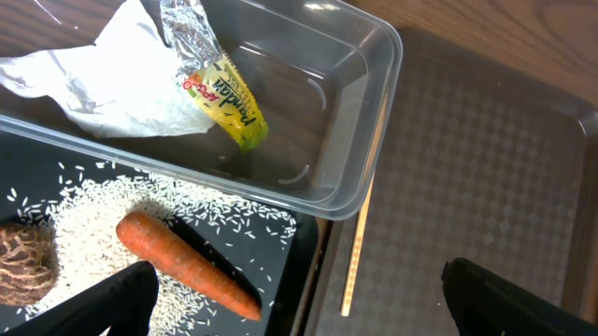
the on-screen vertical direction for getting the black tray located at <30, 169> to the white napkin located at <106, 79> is up
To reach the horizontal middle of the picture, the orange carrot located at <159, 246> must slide right.
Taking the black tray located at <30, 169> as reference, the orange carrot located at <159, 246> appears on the right side in the photo.
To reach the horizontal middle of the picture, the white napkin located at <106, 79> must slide right.
